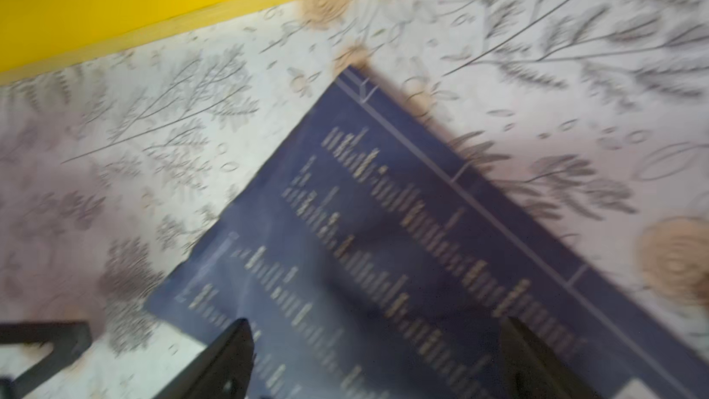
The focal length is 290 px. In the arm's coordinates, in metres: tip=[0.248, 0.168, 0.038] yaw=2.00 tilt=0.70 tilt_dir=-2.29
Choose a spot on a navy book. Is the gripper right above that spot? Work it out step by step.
Navy book: pixel (374, 257)
Where the gripper would land: (387, 320)
Offset right in the picture ≈ -0.005 m
Offset up in the picture ≈ 0.022 m
Picture right, in the arm's axes = (cos(yaw), sin(yaw)) = (cos(2.00), sin(2.00)) = (-0.416, 0.909)
Picture up, in the arm's axes = (-sin(yaw), cos(yaw)) = (-0.909, -0.416)
Move = offset right × picture right + offset up × picture up = -0.005 × (-0.416, 0.909) + 0.022 × (-0.909, -0.416) = (-0.018, -0.014) m
Goal = tip + move = (0.248, 0.168) + (-0.018, -0.014) = (0.230, 0.154) m
Distance to move = √((-0.018)² + (-0.014)²) = 0.023 m
Lined up (within 0.02 m)? 0.023 ≥ 0.02, so no
